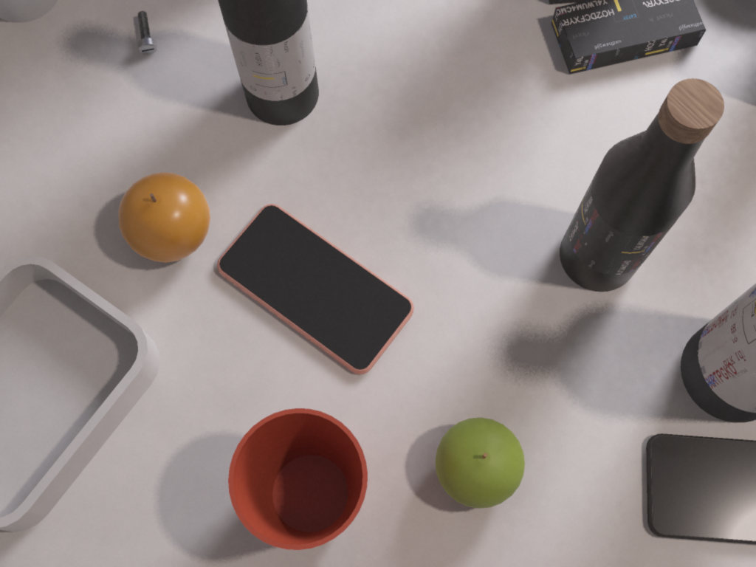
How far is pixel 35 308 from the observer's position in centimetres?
68.7

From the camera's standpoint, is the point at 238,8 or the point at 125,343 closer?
the point at 238,8

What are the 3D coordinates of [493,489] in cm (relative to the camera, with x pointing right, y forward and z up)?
(7.6, 59.8, -13.5)

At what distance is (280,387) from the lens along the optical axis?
2.198 feet

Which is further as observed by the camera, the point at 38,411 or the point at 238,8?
the point at 38,411

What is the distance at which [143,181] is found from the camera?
0.661m

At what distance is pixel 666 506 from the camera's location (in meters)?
0.633

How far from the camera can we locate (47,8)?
0.769 meters

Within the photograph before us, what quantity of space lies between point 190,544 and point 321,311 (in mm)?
189

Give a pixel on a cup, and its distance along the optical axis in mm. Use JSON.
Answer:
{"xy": [297, 478], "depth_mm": 645}

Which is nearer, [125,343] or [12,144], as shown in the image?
[125,343]

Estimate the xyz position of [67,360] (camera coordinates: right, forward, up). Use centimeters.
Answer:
(-22.9, 67.4, -5.7)

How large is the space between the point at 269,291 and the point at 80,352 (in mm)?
146

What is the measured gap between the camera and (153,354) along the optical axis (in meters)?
0.660

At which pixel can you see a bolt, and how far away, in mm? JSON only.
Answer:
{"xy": [145, 40], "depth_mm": 747}

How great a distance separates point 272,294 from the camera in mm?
684

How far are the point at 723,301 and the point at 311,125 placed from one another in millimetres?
348

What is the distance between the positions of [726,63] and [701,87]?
0.992ft

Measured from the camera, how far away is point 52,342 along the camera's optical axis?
67.9 cm
